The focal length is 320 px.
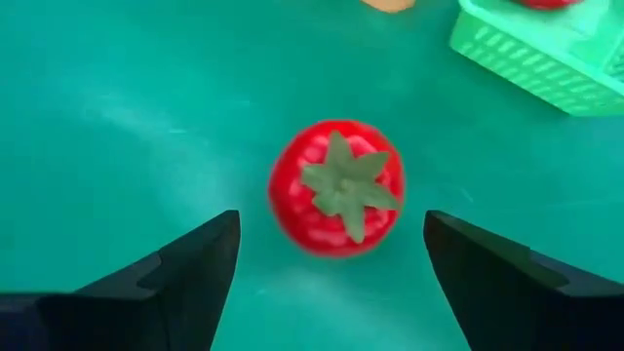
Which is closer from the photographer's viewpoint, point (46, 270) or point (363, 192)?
point (363, 192)

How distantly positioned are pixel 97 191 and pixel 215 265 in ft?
0.569

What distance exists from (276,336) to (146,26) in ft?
0.730

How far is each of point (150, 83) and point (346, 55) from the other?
0.133 m

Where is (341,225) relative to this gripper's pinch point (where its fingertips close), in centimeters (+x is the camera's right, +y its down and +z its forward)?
(0.3, 0.4, 3.0)

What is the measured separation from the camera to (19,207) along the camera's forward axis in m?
0.213

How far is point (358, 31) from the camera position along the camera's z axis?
0.206 metres

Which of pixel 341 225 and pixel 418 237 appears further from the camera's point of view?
pixel 418 237

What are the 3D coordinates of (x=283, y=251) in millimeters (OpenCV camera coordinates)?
(-17, 49, 198)

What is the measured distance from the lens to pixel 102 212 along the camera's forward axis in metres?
0.209

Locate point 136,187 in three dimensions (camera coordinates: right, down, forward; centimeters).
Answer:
(-11.4, 1.0, 20.8)

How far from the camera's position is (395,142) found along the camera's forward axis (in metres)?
0.199

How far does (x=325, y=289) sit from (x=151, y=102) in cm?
16.6

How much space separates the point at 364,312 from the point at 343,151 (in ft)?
0.359

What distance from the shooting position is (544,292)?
6.2 centimetres

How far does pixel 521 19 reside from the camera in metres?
0.196

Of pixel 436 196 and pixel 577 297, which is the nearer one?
pixel 577 297

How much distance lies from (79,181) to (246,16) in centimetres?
15.8

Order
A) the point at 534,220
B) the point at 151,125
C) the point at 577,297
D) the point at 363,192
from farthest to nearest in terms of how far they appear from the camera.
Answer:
the point at 151,125 > the point at 534,220 > the point at 363,192 > the point at 577,297

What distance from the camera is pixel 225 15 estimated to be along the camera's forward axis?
0.213 m

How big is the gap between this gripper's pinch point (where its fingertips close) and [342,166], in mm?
37

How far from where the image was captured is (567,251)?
0.187 m

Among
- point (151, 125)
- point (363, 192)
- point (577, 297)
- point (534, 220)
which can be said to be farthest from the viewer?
point (151, 125)

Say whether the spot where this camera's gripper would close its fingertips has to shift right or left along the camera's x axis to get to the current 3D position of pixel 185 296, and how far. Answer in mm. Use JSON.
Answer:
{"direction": "left", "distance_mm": 37}

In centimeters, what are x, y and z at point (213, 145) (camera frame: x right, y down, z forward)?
(-6.3, -1.8, 20.7)

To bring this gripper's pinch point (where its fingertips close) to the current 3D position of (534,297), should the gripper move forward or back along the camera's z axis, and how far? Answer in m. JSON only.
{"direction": "back", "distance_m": 0.045}

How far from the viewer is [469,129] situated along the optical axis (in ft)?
0.644
